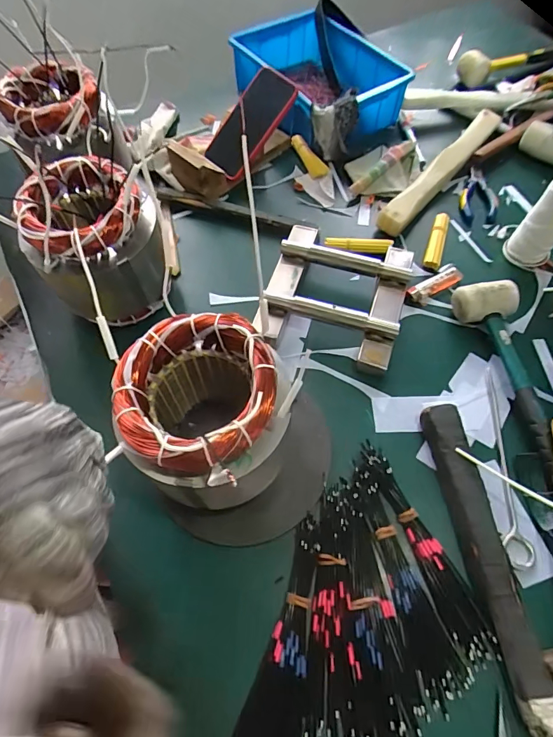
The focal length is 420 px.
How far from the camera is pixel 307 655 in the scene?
0.383m

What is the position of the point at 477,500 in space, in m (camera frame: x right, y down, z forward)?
(0.204, 0.134, 0.427)

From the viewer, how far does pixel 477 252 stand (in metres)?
0.624

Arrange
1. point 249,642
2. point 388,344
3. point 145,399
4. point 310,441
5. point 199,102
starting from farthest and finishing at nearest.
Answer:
point 199,102 → point 388,344 → point 310,441 → point 249,642 → point 145,399

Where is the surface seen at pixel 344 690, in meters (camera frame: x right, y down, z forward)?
(0.060, 0.283, 0.370)

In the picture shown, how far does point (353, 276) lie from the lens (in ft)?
1.897

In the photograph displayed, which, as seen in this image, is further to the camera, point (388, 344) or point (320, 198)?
point (320, 198)

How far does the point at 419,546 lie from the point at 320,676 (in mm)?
150

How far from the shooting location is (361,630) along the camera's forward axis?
388mm

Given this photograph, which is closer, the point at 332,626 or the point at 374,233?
the point at 332,626

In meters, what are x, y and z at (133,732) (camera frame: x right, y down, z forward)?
(-0.063, 0.161, 0.186)

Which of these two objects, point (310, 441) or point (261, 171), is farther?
point (261, 171)

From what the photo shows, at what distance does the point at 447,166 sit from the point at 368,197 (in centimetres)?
13.7

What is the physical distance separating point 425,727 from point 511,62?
1115 millimetres

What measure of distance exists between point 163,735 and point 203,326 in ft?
0.865

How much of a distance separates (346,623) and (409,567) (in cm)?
8.0

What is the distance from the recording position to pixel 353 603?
1.303 feet

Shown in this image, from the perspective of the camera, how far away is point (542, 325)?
0.558m

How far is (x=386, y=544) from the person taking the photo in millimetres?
422

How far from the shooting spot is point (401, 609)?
397 mm

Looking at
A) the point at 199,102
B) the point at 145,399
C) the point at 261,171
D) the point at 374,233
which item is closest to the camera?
the point at 145,399

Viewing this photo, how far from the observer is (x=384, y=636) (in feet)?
1.266

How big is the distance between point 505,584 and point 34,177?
24.31 inches
